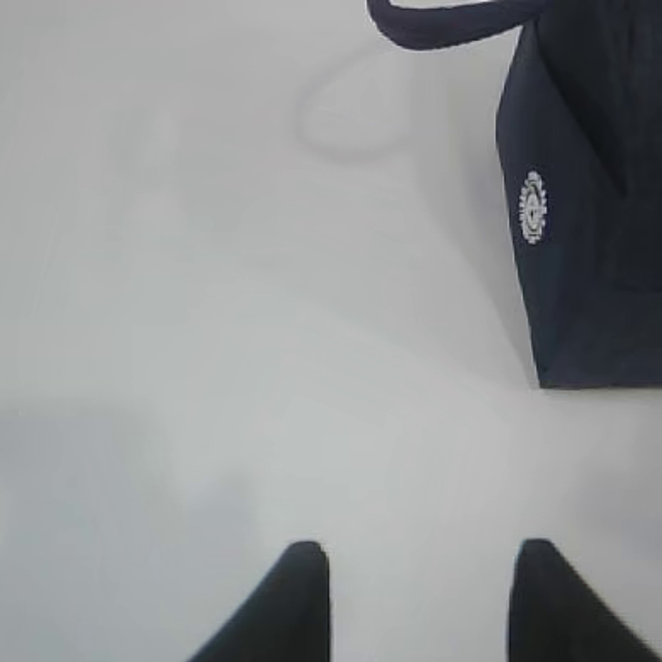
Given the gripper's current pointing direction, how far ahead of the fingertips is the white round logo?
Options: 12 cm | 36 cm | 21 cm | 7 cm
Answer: 36 cm
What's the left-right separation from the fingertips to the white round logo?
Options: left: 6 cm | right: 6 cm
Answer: right: 6 cm
